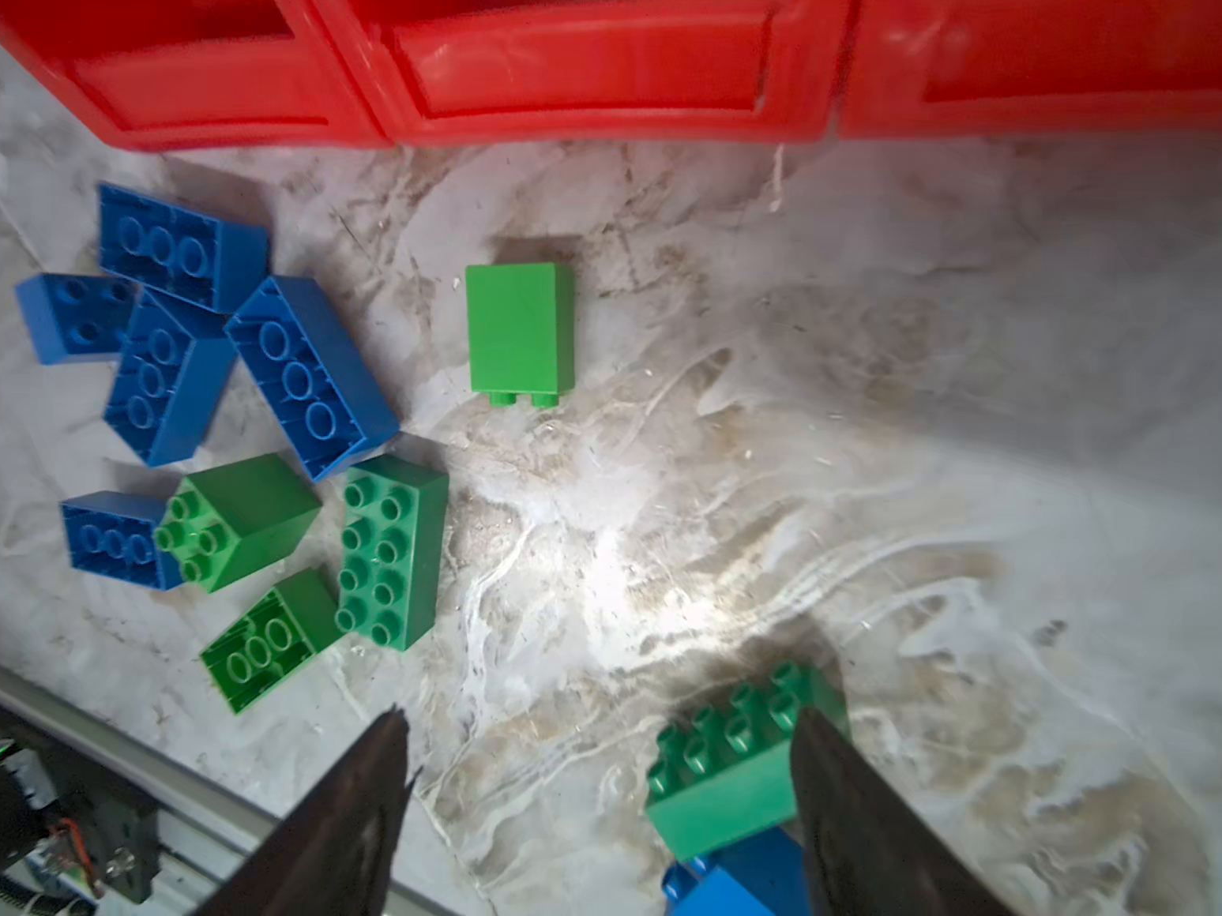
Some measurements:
**Is the green lego at (519, 298) thinner than 14 mm in width? (yes/no)**
no

**On screen, must the small green brick at (392, 493) move down or up to reach the green lego at (519, 298)?**
up

